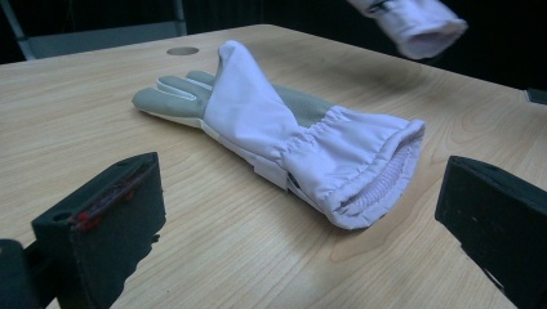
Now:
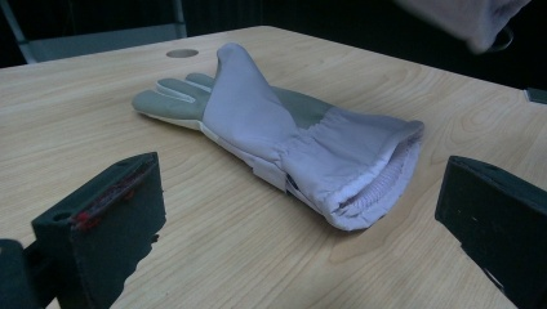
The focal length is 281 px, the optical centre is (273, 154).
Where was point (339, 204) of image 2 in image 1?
[341, 202]
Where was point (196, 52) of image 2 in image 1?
[197, 49]
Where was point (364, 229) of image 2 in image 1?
[365, 228]
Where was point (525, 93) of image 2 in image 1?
[525, 93]
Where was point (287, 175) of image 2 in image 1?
[288, 174]
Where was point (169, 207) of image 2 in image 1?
[170, 205]
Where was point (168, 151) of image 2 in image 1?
[169, 148]
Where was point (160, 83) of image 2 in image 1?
[161, 80]
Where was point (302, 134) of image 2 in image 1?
[303, 133]
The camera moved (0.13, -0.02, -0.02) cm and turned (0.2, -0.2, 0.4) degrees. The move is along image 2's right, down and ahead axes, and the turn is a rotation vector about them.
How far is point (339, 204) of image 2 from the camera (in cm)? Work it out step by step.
Same point in image 1: (341, 202)
Lens distortion: small
Corrected for the turn = (341, 202) rotated by (-0.2, 0.2, -0.4) degrees = (342, 203)
Shift in x = 342 - 339 = 3 px, too small to triangulate
Depth ≈ 14.3 cm
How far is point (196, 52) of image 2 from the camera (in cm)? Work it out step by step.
Same point in image 1: (197, 49)
Lens distortion: small
Corrected for the turn = (197, 49) rotated by (-0.2, 0.2, -0.4) degrees = (197, 51)
Shift in x = 197 - 196 = 1 px, too small to triangulate
Depth ≈ 45.2 cm
